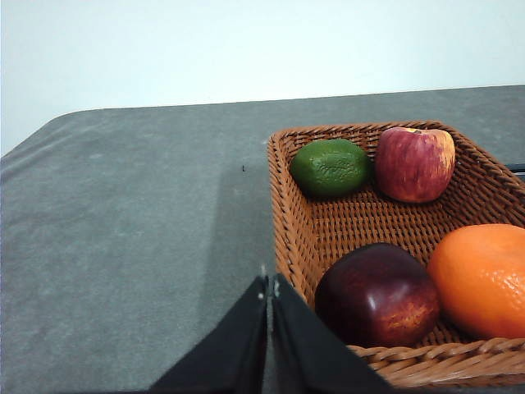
**Question:** Suppose the orange fruit seen at (481, 279) and the red-yellow apple seen at (415, 163) were shifted, keeping their distances from the camera, so it looked straight through both. Which would be in front, the red-yellow apple seen at (415, 163) or the orange fruit seen at (481, 279)?
**Answer:** the orange fruit

**Question:** If a robot used the dark red fruit seen at (378, 295)'s position as its estimate of where the orange fruit seen at (481, 279) is, which way would that estimate be off in the image, right or left?
**Answer:** left

**Question:** To centre the red-yellow apple seen at (415, 163) in a zoomed-in view, which direction should the view window pan, left or right?
**Answer:** right

**Question:** Suppose the orange fruit seen at (481, 279) and the green fruit seen at (330, 167) swapped positions. From the camera's view, which side of the orange fruit seen at (481, 279) would the green fruit seen at (330, 167) sit on, right or left?
**Answer:** right

**Question:** If the camera's near clipping plane were pushed steadily outward, which of the orange fruit seen at (481, 279) or the green fruit seen at (330, 167) would get clipped first?
**Answer:** the orange fruit

